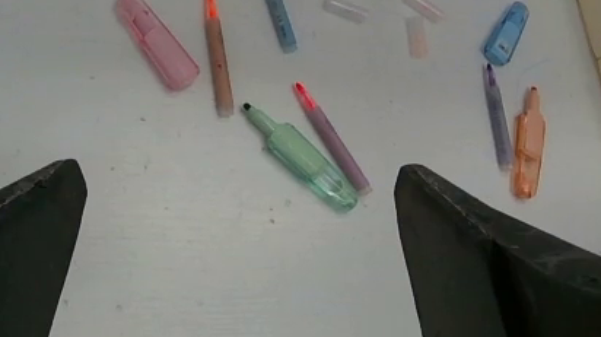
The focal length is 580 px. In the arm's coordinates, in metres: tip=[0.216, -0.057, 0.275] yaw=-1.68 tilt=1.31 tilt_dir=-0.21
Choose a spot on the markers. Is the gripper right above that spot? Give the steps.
Markers: at (302, 159)
Where the gripper would land: (106, 281)
Error right in the image ~ 0.135 m
Error up in the image ~ 0.095 m
Image right, in the arm's axes = (cos(yaw), sin(yaw)) = (cos(-1.68), sin(-1.68)) = (-0.109, -0.994)
Image up, in the arm's axes = (-sin(yaw), cos(yaw)) = (0.994, -0.109)
Move = error right * image right + error up * image up = 0.135 * (-0.109, -0.994) + 0.095 * (0.994, -0.109) = (0.080, -0.145) m
New position = tip + move = (0.216, -0.057) + (0.080, -0.145) = (0.296, -0.202) m
Distance to move = sqrt(0.080**2 + (-0.145)**2) = 0.166 m
Lined up (within 0.02 m)? 0.166 >= 0.02, so no
